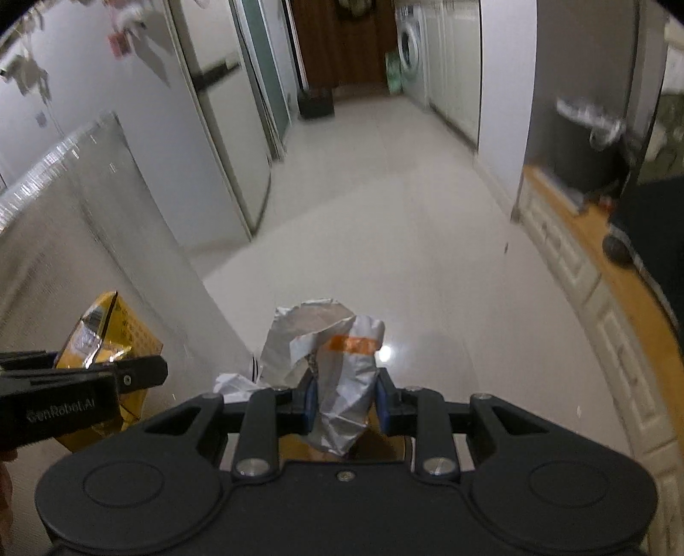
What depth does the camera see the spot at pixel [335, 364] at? 122 mm
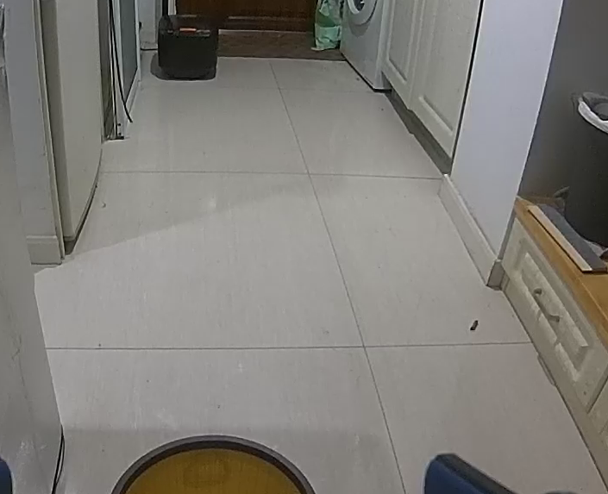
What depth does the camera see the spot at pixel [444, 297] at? 1553 mm
